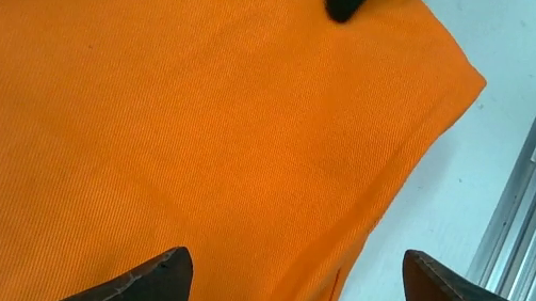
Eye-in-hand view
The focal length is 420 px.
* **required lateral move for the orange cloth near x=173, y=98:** left
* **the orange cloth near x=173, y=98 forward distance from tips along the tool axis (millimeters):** 106
